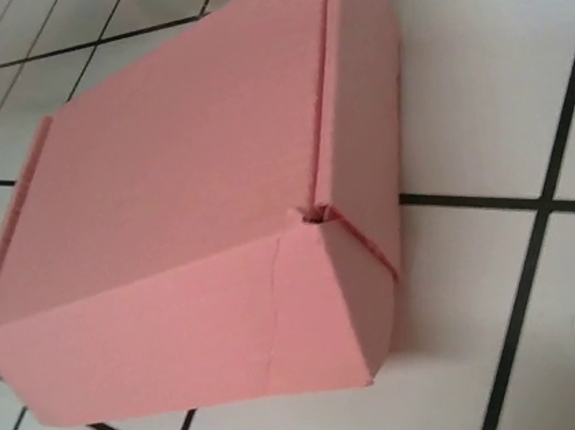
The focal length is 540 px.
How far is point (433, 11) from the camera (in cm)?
19.1
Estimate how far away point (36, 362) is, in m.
0.180
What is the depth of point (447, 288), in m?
0.149
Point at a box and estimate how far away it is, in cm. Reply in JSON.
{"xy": [182, 225], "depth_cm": 14.4}
